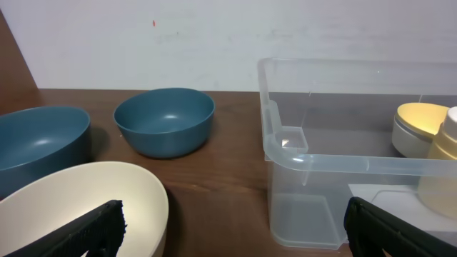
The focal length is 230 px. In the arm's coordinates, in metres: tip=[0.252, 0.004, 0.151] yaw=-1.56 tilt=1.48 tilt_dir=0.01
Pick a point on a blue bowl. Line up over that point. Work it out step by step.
Blue bowl: at (164, 117)
Where the gripper would land: below the image
Gap right in the image ~ -0.127 m
Gap up in the image ~ 0.352 m
Image right, in the arm's axes = (cos(yaw), sin(yaw)) = (cos(-1.56), sin(-1.56)) = (0.011, -1.000)
Image up, in the arm's axes = (-sin(yaw), cos(yaw)) = (1.000, 0.011)
Move = gap right * image right + gap up * image up = -0.127 * (0.011, -1.000) + 0.352 * (1.000, 0.011) = (0.351, 0.131) m
New position = tip + move = (0.252, 0.004) + (0.351, 0.131) = (0.603, 0.135) m
Length of the move = sqrt(0.351**2 + 0.131**2) = 0.375 m
Lined up already (within 0.02 m)? 0.375 >= 0.02, so no
